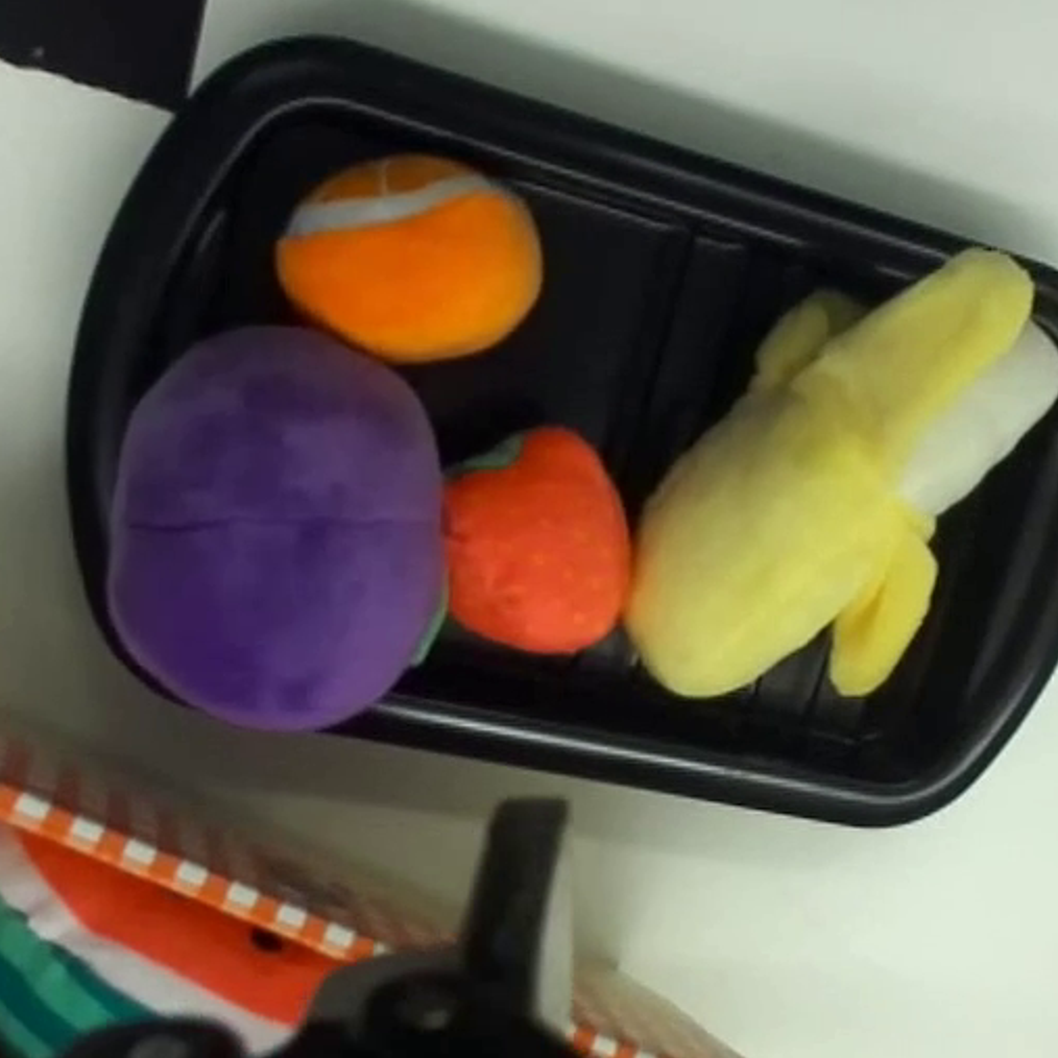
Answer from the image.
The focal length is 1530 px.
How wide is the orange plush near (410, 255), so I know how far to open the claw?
Looks like 5.2 centimetres.
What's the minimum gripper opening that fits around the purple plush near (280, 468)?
Around 6.6 centimetres across.
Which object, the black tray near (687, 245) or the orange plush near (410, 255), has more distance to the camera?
That's the black tray.
